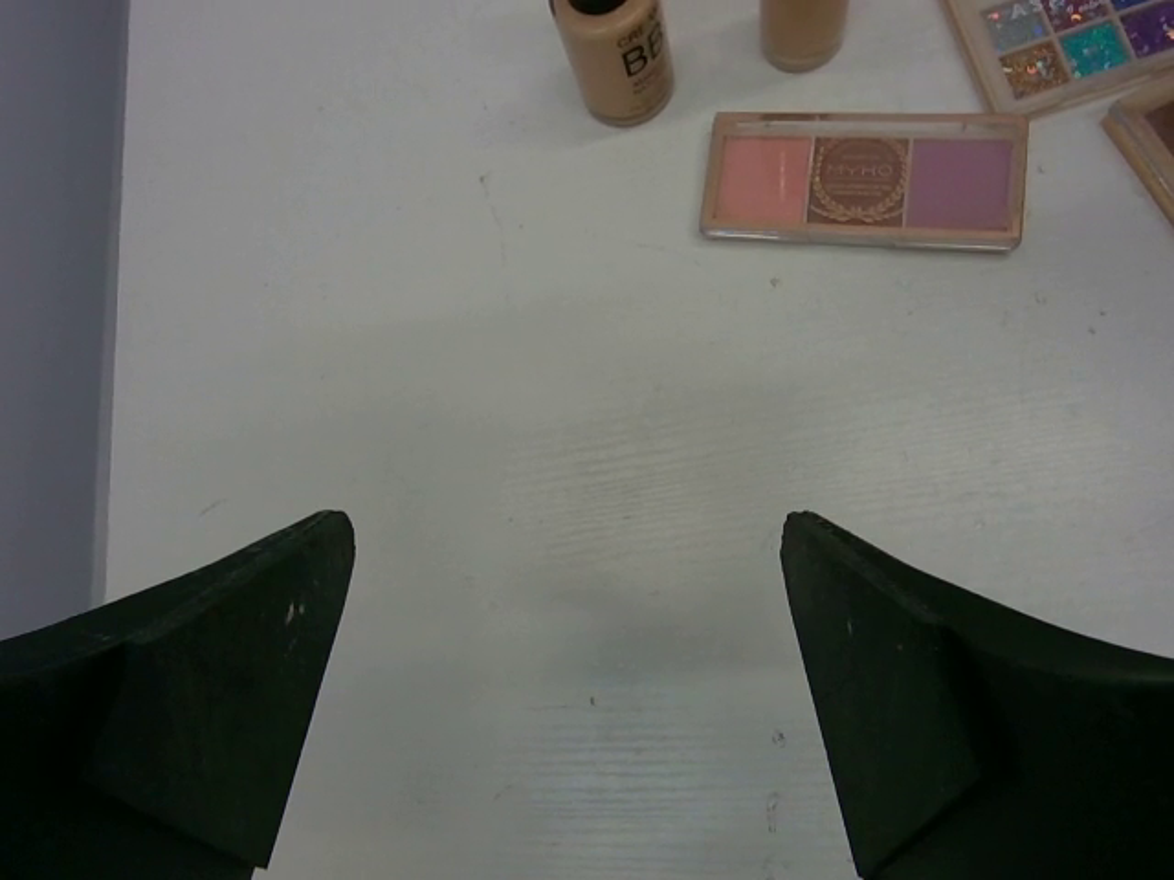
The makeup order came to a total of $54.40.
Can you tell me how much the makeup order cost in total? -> $54.40
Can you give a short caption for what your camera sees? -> Makeup items on a white tabletop
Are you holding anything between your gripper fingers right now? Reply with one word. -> No
Which is the more distant of the table near column 365, row 369 and the tan bottle near column 617, row 57? -> The table
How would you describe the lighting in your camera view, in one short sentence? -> The lighting is rather dim and cool, with soft shadows on the surface.
